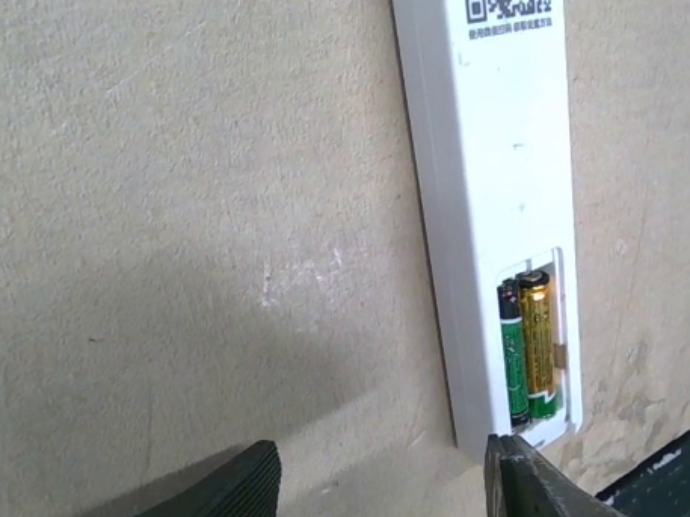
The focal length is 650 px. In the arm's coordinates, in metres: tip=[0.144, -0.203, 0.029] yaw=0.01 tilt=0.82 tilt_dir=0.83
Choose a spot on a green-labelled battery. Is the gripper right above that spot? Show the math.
Green-labelled battery: at (511, 310)
Going straight down, the gripper lands at: (339, 413)
Gap right in the picture ≈ 0.038 m
Gap up in the picture ≈ 0.026 m
Picture right, in the arm's axes = (cos(yaw), sin(yaw)) = (cos(0.01), sin(0.01)) = (1.000, 0.010)
Picture up, in the arm's axes = (-sin(yaw), cos(yaw)) = (-0.010, 1.000)
Move = gap right × picture right + gap up × picture up = 0.038 × (1.000, 0.010) + 0.026 × (-0.010, 1.000) = (0.038, 0.026) m
Goal = tip + move = (0.144, -0.203) + (0.038, 0.026) = (0.182, -0.177) m
Distance to move = √(0.038² + 0.026²) = 0.046 m
Lined up (within 0.02 m)? 0.046 ≥ 0.02, so no
